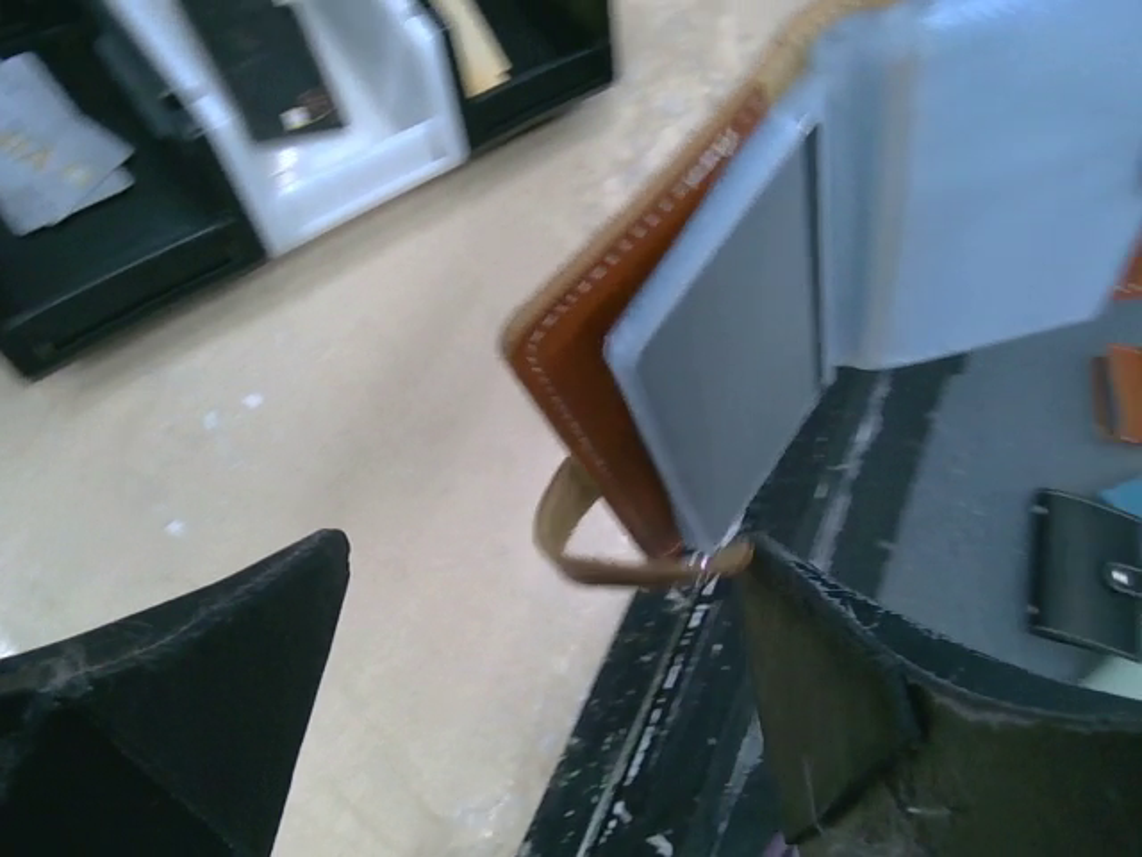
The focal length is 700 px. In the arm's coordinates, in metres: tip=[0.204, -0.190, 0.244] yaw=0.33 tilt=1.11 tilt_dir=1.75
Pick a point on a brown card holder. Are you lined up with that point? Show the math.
Brown card holder: pixel (554, 338)
Where the gripper would land if lowered vertically: (431, 592)
Error right in the picture ≈ -0.012 m (measured parallel to the ground, though from here the point appears right of the landing spot)
Error up in the picture ≈ 0.026 m
Picture right, in the arm's axes = (cos(yaw), sin(yaw)) = (cos(0.33), sin(0.33)) = (0.946, 0.324)
Picture up, in the arm's axes = (-sin(yaw), cos(yaw)) = (-0.324, 0.946)
Move = error right × picture right + error up × picture up = -0.012 × (0.946, 0.324) + 0.026 × (-0.324, 0.946) = (-0.020, 0.021) m
Goal = tip + move = (0.204, -0.190) + (-0.020, 0.021) = (0.184, -0.169) m
Length of the move = √((-0.020)² + 0.021²) = 0.029 m
Lined up (within 0.02 m)? 0.029 ≥ 0.02, so no
